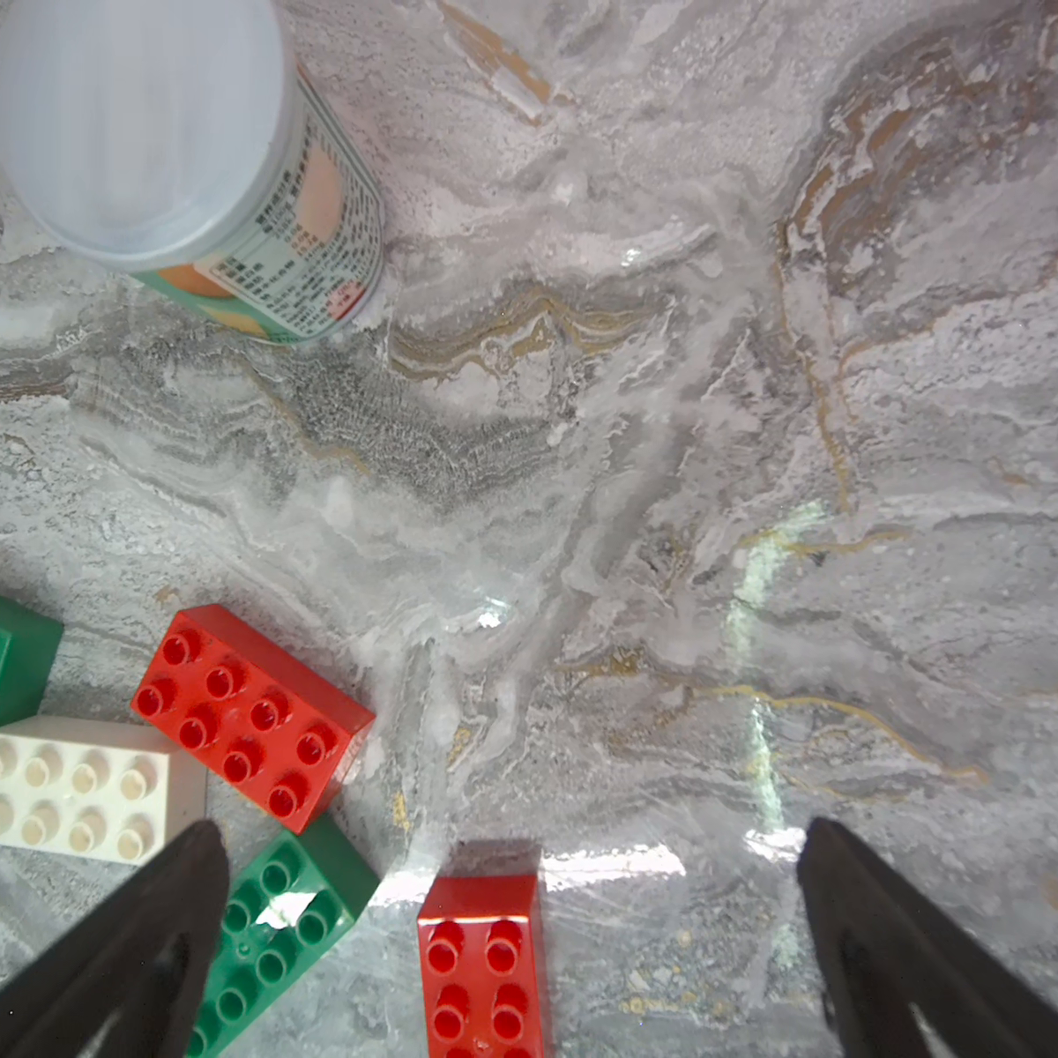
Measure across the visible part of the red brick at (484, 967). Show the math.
Actual size ≈ 3.1 cm
Edges: (421, 971), (539, 964)
Apparent size = √((539 - 421)² + (971 - 964)²) = 118 px
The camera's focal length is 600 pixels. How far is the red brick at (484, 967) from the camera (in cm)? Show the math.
Distance = focal length · actual size / apparent size = 600 · 3.1 / 118 = 15.8 cm
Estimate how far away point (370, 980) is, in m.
0.184
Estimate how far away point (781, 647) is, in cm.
16.9
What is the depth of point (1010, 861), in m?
0.159
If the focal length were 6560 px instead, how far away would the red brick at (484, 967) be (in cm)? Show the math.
Distance = focal length · actual size / apparent size = 6560 · 3.1 / 118 = 172.3 cm
